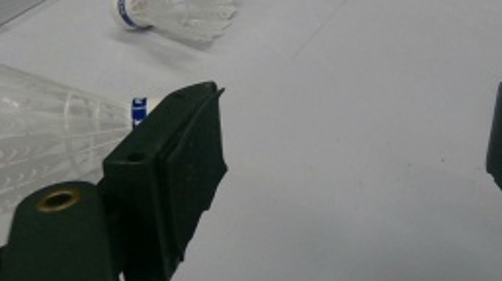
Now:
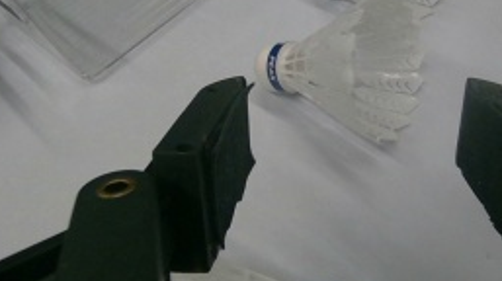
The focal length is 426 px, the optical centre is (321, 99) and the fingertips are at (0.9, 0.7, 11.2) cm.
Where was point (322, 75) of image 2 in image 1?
[159, 9]
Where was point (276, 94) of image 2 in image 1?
[130, 31]
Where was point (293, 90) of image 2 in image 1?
[143, 24]
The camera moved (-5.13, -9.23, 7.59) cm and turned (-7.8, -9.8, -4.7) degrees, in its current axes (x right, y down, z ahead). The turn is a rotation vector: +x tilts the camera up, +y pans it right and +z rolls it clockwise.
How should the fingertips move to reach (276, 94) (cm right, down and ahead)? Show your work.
Match in image 1: (130, 31)
Lens distortion: small
With the camera's turn undone = (130, 31) rotated by (7.8, 9.8, 4.7) degrees = (216, -37)
Disparity in y = -37 − 94 = -131 px
Pixels from centre = -37 − 99 = -136 px
Depth = (focal length × move down − pixels from centre × move ahead) / disparity = (426 × (-9.23) − (-136) × 7.59) / (-131) = (-3931.98 − (-1032.24)) / (-131) = -2899.74 / (-131) = 22.1 cm
Right of the camera = (x − centre x) × depth / focal length = (276 − 321) × 22.1 / 426 = -2.3 cm
Down from the camera = (y − centre y) × depth / focal length = (94 − 99) × 22.1 / 426 = -0.3 cm
Offset = (right, down, depth) − fingertips = (-2.3, -0.3, 22.1) − (0.9, 0.7, 11.2) = (-3.2, -1.0, 10.9) cm
If I closed now, would that point be between the fingertips? no
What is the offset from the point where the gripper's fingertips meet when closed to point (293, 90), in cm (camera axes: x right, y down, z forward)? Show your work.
Match in image 1: (143, 24)
Lens distortion: small
With the camera's turn undone = (143, 24) rotated by (7.8, 9.8, 4.7) degrees = (228, -43)
Disparity in y = -43 − 90 = -133 px
Pixels from centre = -43 − 99 = -142 px
Depth = (focal length × move down − pixels from centre × move ahead) / disparity = (426 × (-9.23) − (-142) × 7.59) / (-133) = (-3931.98 − (-1077.78)) / (-133) = -2854.2 / (-133) = 21.5 cm
Right of the camera = (x − centre x) × depth / focal length = (293 − 321) × 21.5 / 426 = -1.4 cm
Down from the camera = (y − centre y) × depth / focal length = (90 − 99) × 21.5 / 426 = -0.5 cm
Offset = (right, down, depth) − fingertips = (-1.4, -0.5, 21.5) − (0.9, 0.7, 11.2) = (-2.3, -1.2, 10.3) cm
If I closed now, would that point be between the fingertips? no
